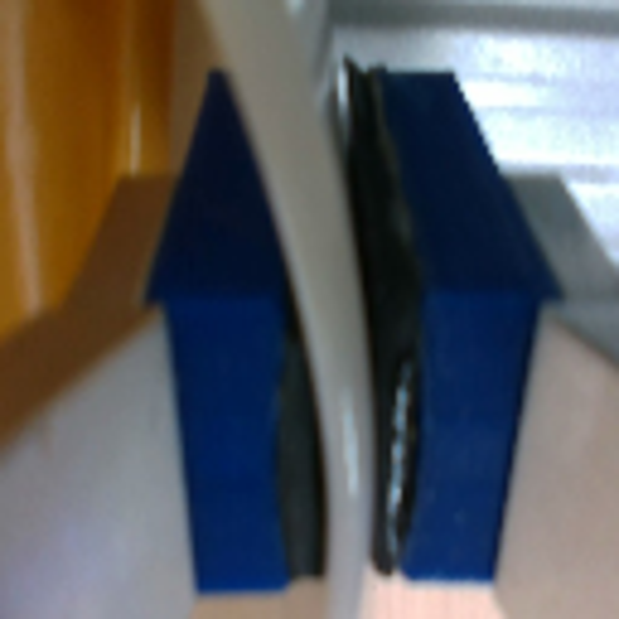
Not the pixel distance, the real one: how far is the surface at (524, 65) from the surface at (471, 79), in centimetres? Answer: Close to 1.8 cm.
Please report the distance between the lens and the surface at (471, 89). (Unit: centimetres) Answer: 21.0 cm or so.
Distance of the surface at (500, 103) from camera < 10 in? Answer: Yep.
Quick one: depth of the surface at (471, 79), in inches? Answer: The camera is 8.2 in from the surface at (471, 79).
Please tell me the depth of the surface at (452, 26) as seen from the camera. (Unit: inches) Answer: About 8.0 in from the camera.
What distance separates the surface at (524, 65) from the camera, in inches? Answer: The surface at (524, 65) sits about 8.2 in away.
